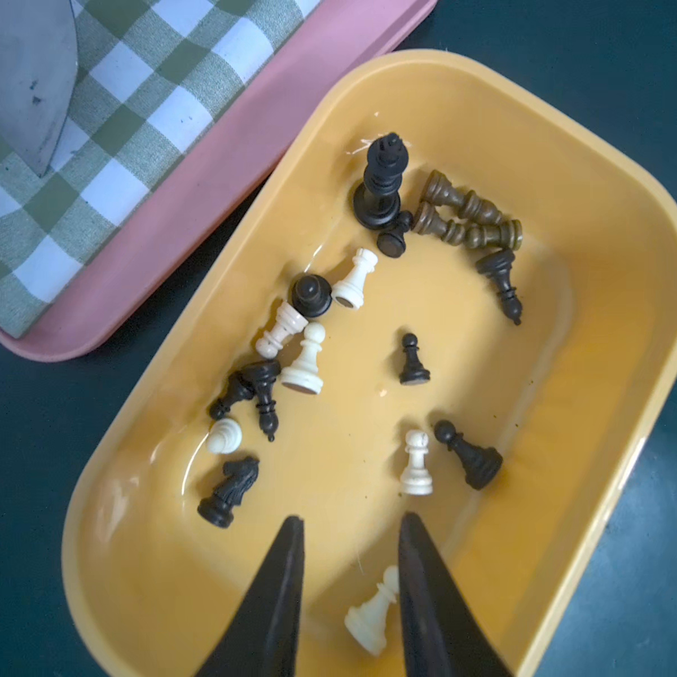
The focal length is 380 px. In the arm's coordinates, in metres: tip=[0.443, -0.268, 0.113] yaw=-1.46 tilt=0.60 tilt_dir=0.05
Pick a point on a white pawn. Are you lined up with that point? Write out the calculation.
White pawn: at (368, 615)
Where the gripper would land if lowered straight down: (343, 463)
Error right in the image ≈ 0.011 m
Error up in the image ≈ -0.061 m
Image right, in the arm's axes = (cos(yaw), sin(yaw)) = (cos(-1.46), sin(-1.46)) = (0.111, -0.994)
Image up, in the arm's axes = (-sin(yaw), cos(yaw)) = (0.994, 0.111)
Move = error right × image right + error up × image up = 0.011 × (0.111, -0.994) + (-0.061) × (0.994, 0.111) = (-0.059, -0.018) m
Goal = tip + move = (0.443, -0.268) + (-0.059, -0.018) = (0.384, -0.286) m
Distance to move = √((-0.059)² + (-0.018)²) = 0.062 m
Lined up (within 0.02 m)? 0.062 ≥ 0.02, so no
